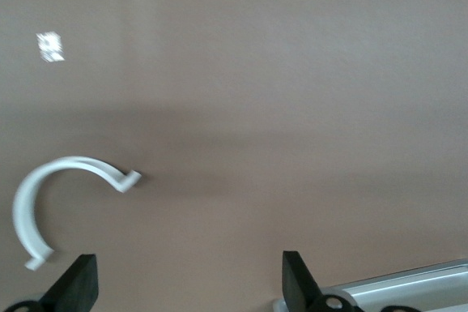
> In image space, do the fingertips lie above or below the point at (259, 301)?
In the photo, the fingertips are above the point at (259, 301).
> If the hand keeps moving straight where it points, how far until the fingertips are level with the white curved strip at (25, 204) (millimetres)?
247 millimetres more.
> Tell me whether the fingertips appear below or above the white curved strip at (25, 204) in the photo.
The fingertips appear below the white curved strip at (25, 204) in the photo.
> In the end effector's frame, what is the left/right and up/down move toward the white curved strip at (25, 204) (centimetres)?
You'd move 23.8 centimetres to the left and 4.5 centimetres down.
